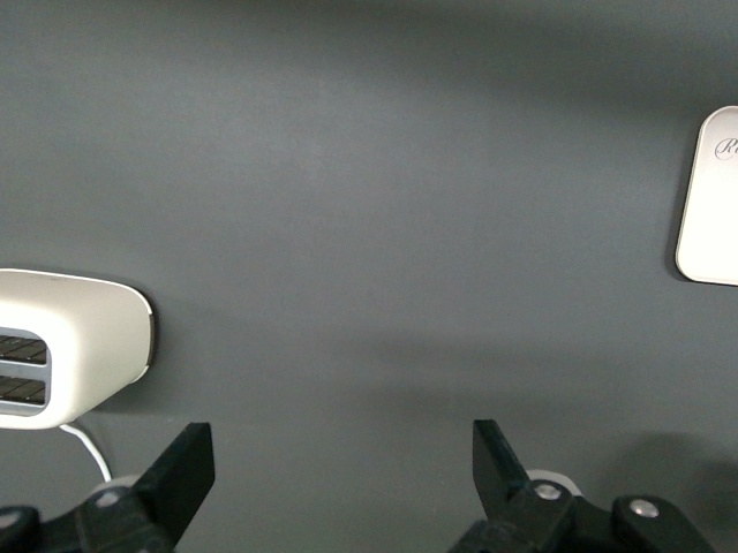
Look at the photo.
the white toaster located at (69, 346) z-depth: 42.8 centimetres
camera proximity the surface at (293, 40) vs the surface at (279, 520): The surface at (293, 40)
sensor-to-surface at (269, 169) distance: 55.6 centimetres
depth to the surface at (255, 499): 61.7 centimetres
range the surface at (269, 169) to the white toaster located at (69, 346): 29.0 centimetres
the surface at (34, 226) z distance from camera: 56.3 centimetres
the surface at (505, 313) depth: 58.4 centimetres
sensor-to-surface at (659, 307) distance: 58.4 centimetres
